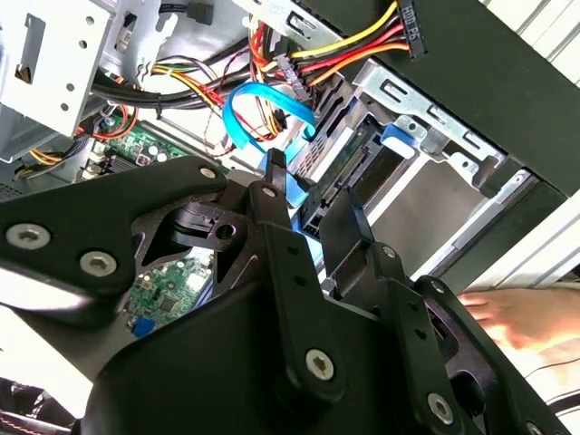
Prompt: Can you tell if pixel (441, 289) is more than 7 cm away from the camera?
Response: yes

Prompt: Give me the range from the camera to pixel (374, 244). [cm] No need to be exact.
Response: 12 cm

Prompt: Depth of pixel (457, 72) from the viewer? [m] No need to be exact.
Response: 0.14 m

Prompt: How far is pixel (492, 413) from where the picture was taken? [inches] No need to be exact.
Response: 4 in

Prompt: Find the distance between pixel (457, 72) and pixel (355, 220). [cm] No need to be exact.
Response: 7 cm

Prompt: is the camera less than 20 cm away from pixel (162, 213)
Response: yes

